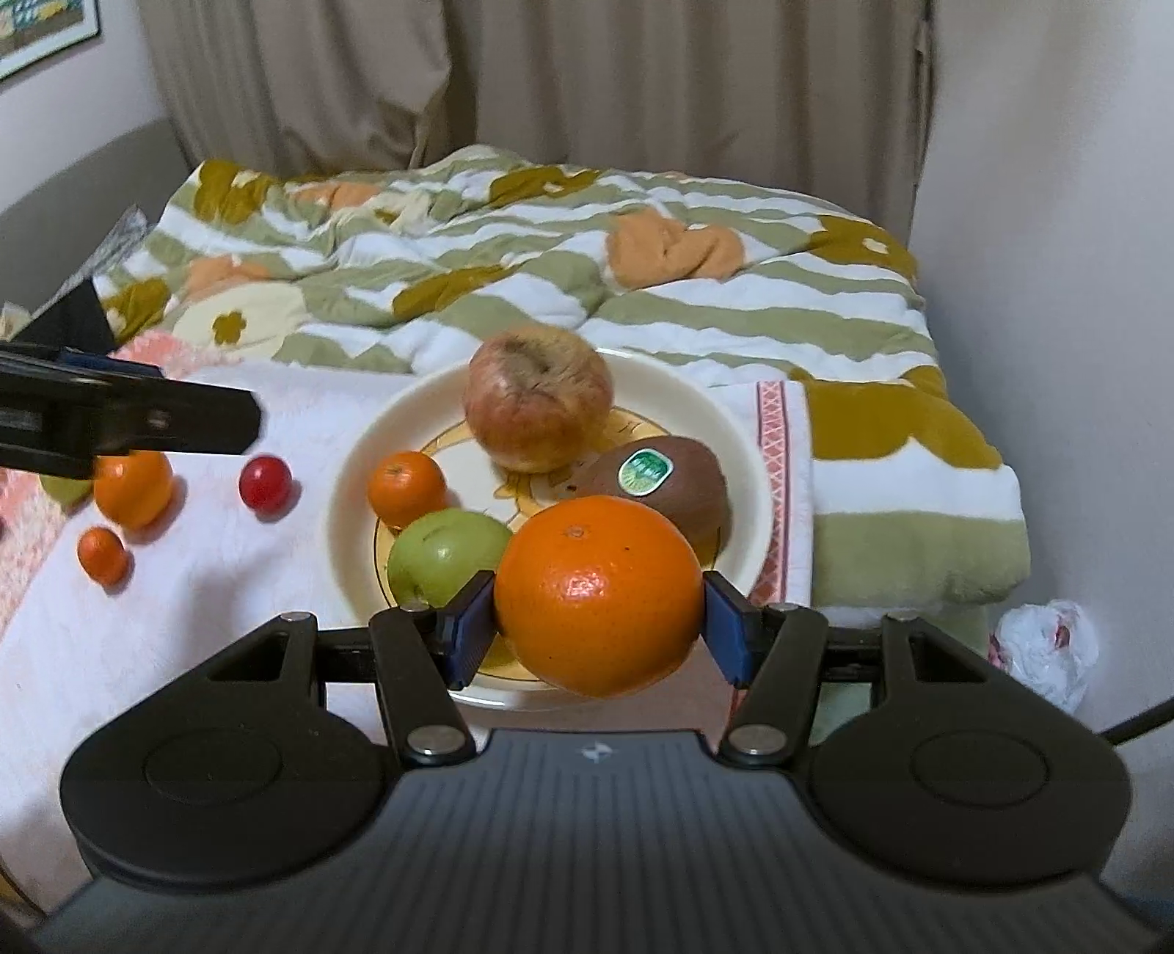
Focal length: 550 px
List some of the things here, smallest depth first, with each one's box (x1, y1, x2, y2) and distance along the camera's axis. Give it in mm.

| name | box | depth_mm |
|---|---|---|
| green apple | [386, 509, 512, 608] | 187 |
| brown avocado | [570, 436, 729, 549] | 216 |
| red yellow apple | [464, 325, 613, 473] | 233 |
| red round fruit | [238, 455, 293, 514] | 258 |
| white plate | [326, 349, 773, 710] | 291 |
| striped floral blanket | [95, 147, 1029, 622] | 775 |
| beige curtain | [139, 0, 930, 238] | 1011 |

